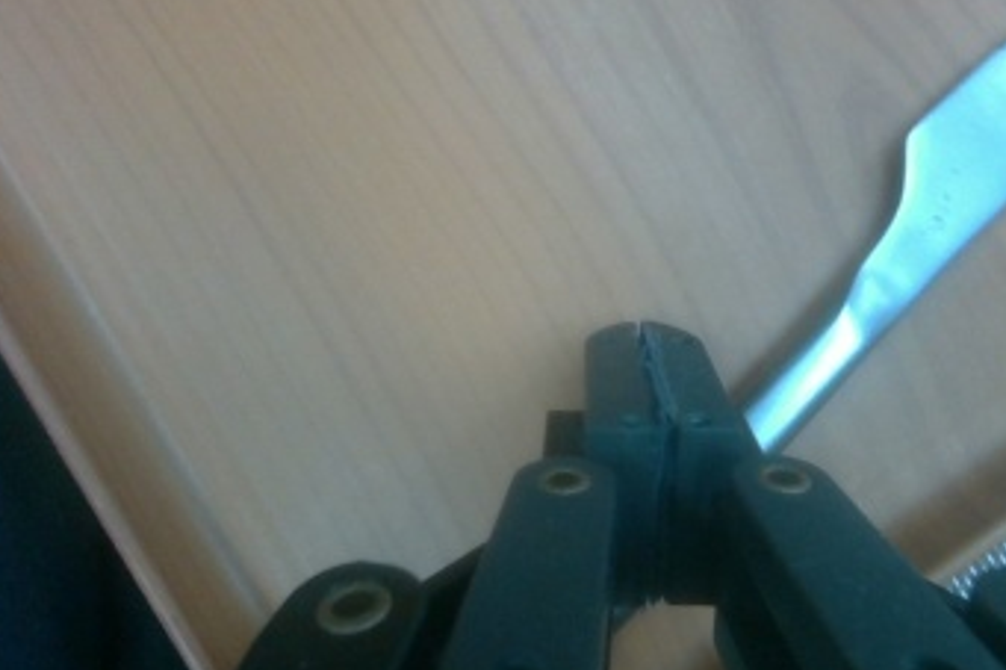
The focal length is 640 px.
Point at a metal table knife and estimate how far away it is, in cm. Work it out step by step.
Pixel: (995, 131)
Edges: (906, 140), (990, 218)
Span in pixels = √((990 − 906)² + (218 − 140)²) = 115 px
Real span ≈ 2.2 cm
Depth = focal length × real span / span in pixels = 640 × 2.2 / 115 = 12.2 cm
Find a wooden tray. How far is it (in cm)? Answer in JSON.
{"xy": [325, 190], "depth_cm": 11.7}
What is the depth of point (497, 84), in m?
0.12
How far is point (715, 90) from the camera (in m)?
0.12
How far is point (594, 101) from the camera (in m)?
0.12
